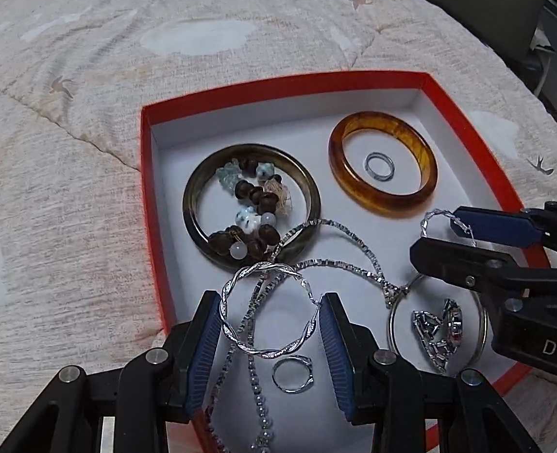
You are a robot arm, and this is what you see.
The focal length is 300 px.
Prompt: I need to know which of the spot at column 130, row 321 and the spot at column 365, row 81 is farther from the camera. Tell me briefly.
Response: I'd go with the spot at column 365, row 81.

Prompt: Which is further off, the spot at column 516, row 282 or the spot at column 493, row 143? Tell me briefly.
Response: The spot at column 493, row 143 sits farther back.

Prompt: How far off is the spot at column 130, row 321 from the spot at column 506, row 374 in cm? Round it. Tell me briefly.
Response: Around 22 centimeters, point to point.

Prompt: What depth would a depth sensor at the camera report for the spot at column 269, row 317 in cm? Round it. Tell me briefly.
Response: The depth is 14 centimeters.

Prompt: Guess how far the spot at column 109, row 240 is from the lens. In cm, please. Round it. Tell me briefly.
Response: Roughly 14 centimeters.

